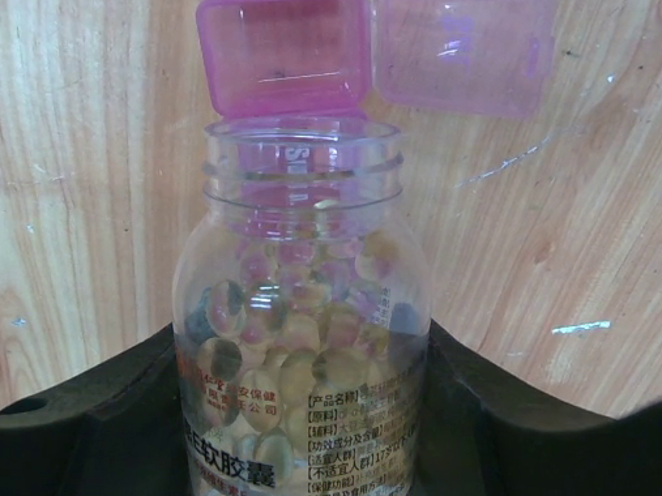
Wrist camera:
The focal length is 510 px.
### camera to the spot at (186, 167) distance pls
~6.0 in

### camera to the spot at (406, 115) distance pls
~6.0 in

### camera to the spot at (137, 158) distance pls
~5.8 in

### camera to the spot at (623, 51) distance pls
~6.0 in

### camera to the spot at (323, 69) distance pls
~5.5 in

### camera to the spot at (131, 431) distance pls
~3.2 in

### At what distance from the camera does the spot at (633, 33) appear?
~5.9 in

